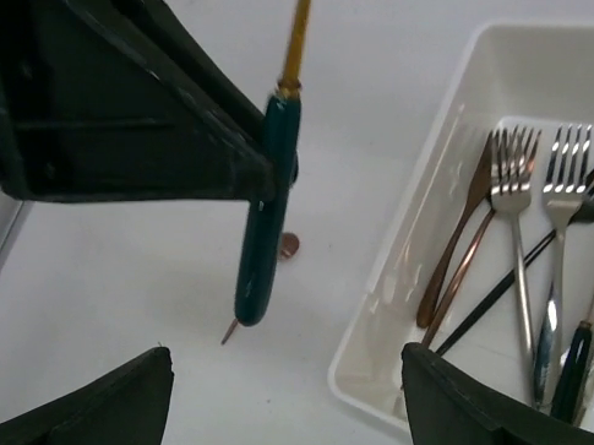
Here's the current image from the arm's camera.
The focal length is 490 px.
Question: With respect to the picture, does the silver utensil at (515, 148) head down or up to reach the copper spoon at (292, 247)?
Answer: down

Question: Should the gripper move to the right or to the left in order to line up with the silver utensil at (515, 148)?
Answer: right

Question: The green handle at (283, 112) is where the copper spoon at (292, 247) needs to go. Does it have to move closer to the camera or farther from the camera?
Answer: closer

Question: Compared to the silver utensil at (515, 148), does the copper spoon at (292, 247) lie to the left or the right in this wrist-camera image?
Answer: left

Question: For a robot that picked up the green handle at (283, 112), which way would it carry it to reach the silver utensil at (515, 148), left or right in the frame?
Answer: right

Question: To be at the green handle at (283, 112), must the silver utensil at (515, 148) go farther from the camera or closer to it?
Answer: closer

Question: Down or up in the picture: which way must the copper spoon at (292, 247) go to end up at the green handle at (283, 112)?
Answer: up

